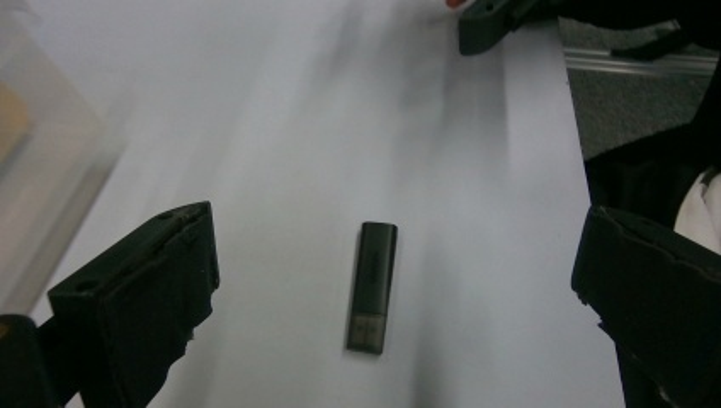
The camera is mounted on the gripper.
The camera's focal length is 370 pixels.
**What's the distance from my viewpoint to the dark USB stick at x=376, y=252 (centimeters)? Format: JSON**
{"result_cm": 18.0}

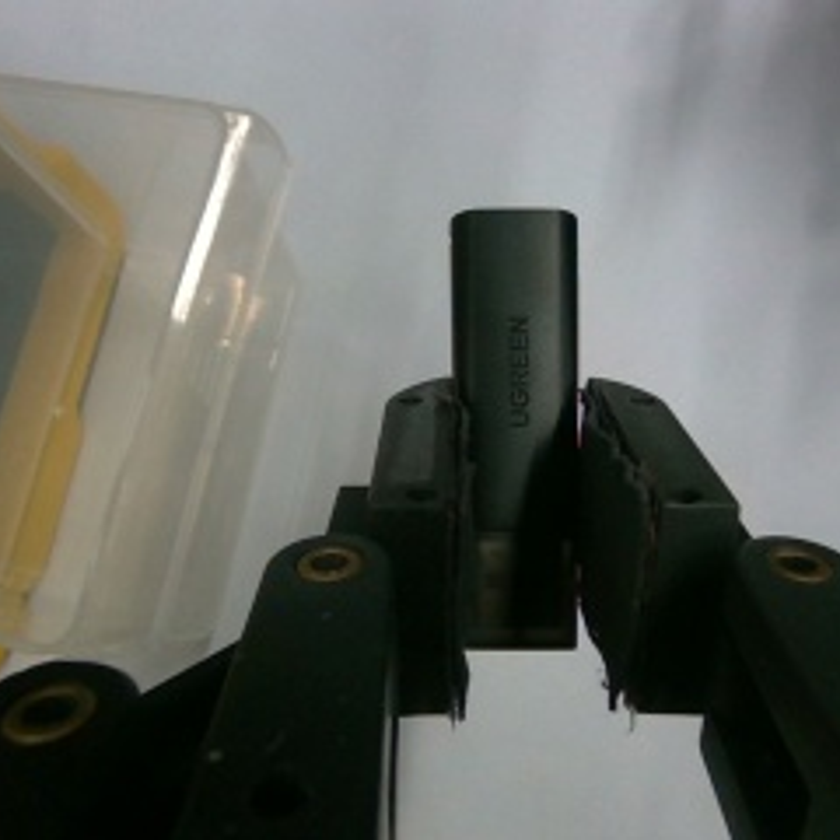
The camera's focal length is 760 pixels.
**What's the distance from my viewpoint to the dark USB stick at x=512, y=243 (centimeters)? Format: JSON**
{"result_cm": 9.4}

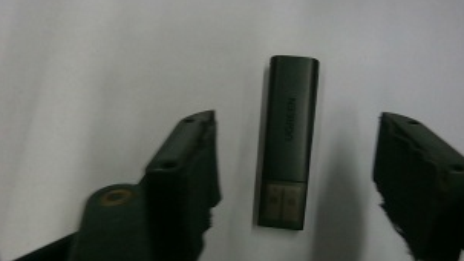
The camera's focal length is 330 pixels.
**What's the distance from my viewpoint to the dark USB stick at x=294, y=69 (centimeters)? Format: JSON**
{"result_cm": 12.4}

